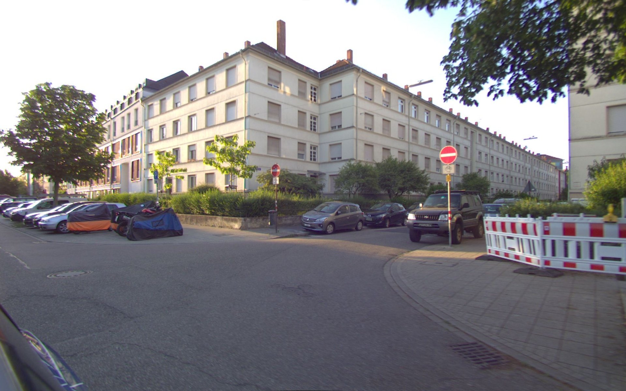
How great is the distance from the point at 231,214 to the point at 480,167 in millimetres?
52599

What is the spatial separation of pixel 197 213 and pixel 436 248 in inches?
537

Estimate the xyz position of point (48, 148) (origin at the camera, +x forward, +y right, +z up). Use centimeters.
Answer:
(2063, -1648, 285)

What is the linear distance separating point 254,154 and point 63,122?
43.4 feet

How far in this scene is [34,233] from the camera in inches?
663

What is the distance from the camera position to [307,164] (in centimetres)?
3251

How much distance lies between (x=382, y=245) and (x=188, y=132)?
2845 centimetres

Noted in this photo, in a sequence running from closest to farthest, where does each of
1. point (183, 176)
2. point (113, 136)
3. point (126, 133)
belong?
1. point (183, 176)
2. point (126, 133)
3. point (113, 136)

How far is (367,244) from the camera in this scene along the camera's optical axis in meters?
11.6

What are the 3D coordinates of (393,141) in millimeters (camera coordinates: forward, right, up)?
(36001, 9471, 5682)

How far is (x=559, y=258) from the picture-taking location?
248 inches

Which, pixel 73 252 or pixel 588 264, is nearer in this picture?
pixel 588 264

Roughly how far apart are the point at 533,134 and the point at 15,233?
45662 millimetres

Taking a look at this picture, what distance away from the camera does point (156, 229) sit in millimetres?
13558

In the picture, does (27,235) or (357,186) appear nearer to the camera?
(27,235)

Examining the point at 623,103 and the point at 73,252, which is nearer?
the point at 73,252

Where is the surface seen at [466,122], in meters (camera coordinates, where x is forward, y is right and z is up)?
(50.96, 24.73, 11.04)

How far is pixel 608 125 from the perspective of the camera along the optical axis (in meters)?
18.8

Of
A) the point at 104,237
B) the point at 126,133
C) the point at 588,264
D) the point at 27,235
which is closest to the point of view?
the point at 588,264

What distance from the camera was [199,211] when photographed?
18.9 metres

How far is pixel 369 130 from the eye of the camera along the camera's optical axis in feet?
108

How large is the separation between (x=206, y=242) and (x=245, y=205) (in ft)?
12.9

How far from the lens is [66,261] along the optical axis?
26.6 ft
